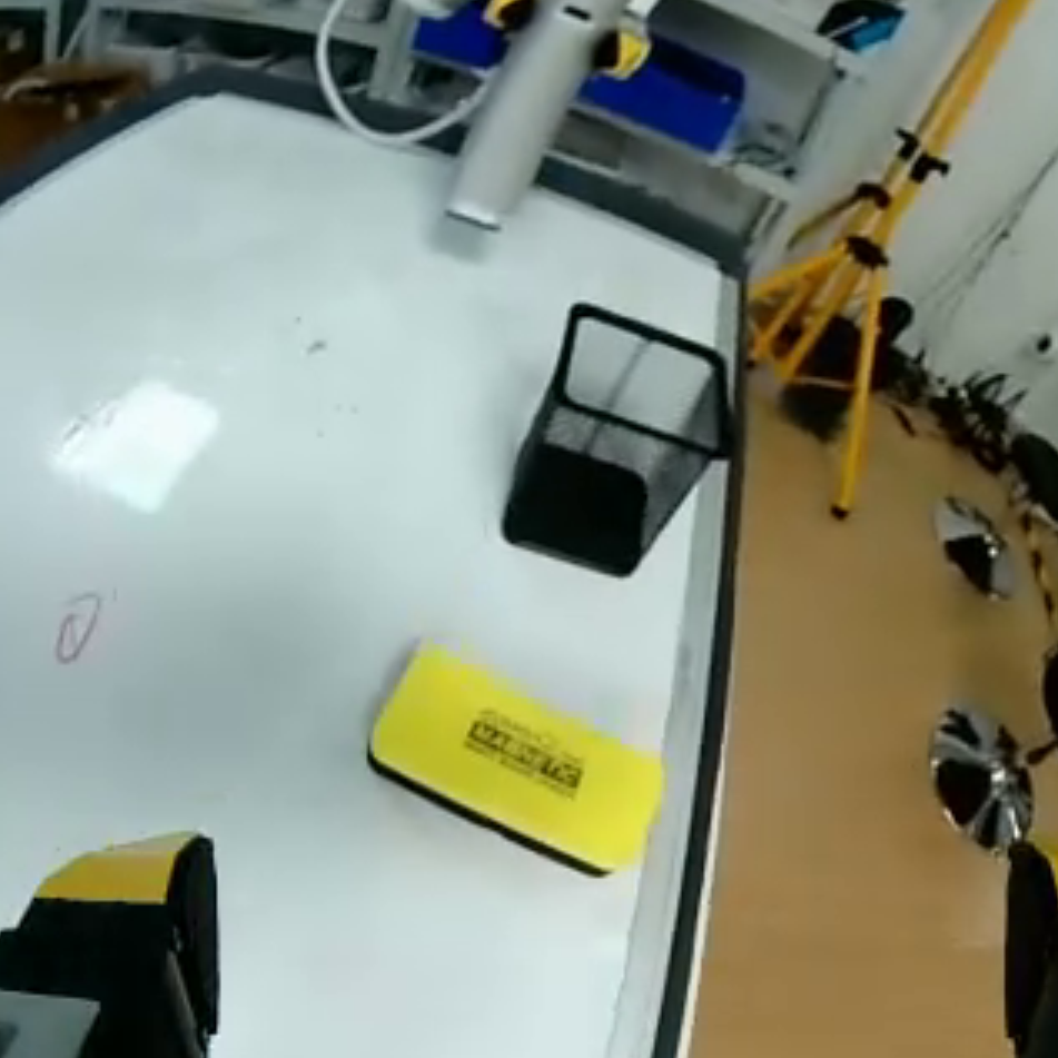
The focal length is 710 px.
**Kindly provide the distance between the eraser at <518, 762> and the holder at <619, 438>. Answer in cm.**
I'd say 13.4 centimetres.

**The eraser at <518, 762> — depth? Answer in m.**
Depth: 0.250 metres.

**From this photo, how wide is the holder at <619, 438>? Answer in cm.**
Just about 7.4 centimetres.

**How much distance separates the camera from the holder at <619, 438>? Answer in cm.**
It's about 28.6 centimetres away.

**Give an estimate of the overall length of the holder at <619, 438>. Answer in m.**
That's around 0.122 metres.

